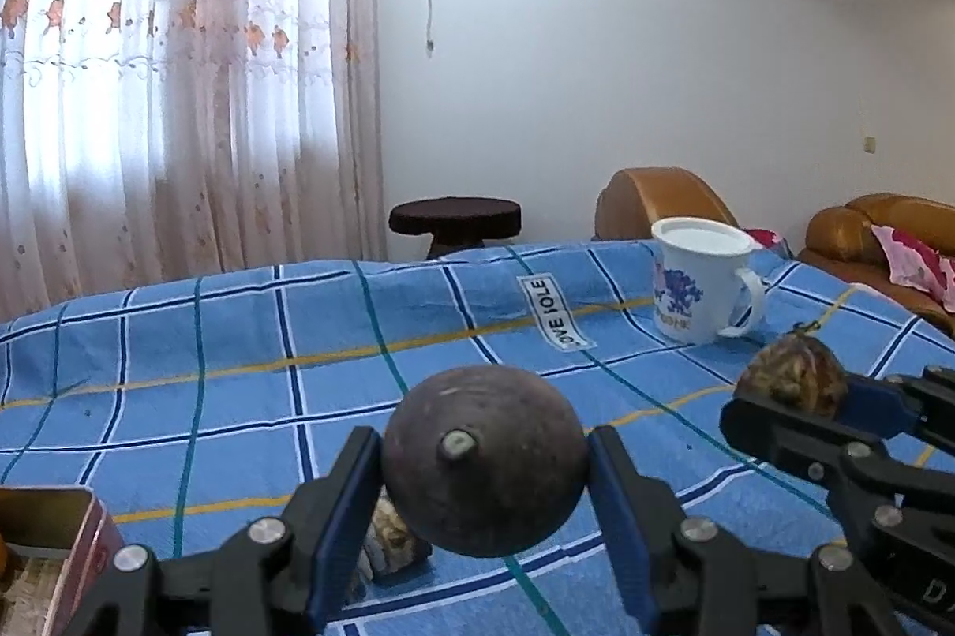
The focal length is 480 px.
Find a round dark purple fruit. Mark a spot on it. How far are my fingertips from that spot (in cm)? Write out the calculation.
Where the fingertips would meet: at (482, 440), depth: about 13.1 cm
Round dark purple fruit: at (486, 457), depth: about 9.5 cm
Forward = object depth - fingertip depth = 9.5 - 13.1 = -3.6 cm
Right of the fingertips: about 0.1 cm
Down from the fingertips: about -0.6 cm
Total distance = sqrt(forward^2 + right^2 + down^2) = sqrt((-3.6)^2 + 0.1^2 + (-0.6)^2) = 3.7 cm
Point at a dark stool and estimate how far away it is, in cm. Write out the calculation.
Pixel: (459, 222)
Opposite edges: (396, 232), (521, 218)
Size in the image = sqrt((521 - 396)^2 + (232 - 218)^2) = 126 px
True size: about 55.1 cm
Depth = focal length * true size / size in the image = 480 * 55.1 / 126 = 209.9 cm
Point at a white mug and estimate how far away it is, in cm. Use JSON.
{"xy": [701, 264], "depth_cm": 37.4}
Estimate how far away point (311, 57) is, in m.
1.77
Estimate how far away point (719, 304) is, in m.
0.39
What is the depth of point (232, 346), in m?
0.36
